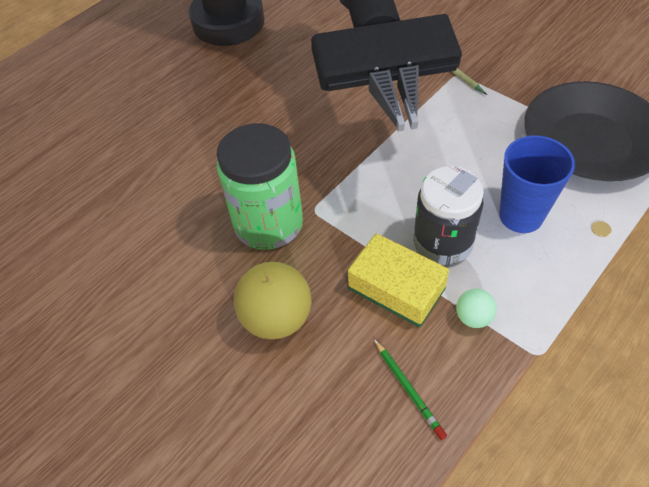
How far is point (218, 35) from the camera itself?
0.927 meters

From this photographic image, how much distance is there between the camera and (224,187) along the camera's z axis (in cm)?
65.8

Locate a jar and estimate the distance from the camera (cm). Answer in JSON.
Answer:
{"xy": [260, 185], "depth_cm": 63.7}

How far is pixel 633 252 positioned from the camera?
154.2 cm

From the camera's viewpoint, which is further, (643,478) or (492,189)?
(643,478)

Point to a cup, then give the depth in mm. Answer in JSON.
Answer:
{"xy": [535, 167], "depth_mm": 707}

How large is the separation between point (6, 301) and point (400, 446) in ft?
1.490

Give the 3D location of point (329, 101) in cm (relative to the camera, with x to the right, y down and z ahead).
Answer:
(0.7, -19.2, 86.5)

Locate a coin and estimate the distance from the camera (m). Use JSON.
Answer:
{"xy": [601, 229], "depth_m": 0.717}

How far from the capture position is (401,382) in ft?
2.034

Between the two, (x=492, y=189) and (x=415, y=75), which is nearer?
(x=415, y=75)

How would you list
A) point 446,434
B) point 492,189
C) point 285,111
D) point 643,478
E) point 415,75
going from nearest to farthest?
1. point 446,434
2. point 415,75
3. point 492,189
4. point 285,111
5. point 643,478

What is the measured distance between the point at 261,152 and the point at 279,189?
1.63 inches

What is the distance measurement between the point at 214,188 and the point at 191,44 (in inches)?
11.50

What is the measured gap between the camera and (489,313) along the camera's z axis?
630 mm

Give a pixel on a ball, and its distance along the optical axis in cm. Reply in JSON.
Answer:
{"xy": [476, 308], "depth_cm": 62.8}

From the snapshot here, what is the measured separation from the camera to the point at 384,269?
0.658 metres

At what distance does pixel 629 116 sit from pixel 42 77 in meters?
0.809

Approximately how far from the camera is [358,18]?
671 millimetres

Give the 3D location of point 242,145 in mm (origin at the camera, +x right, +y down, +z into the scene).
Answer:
(-83, -99, 648)

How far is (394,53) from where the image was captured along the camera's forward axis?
647 millimetres
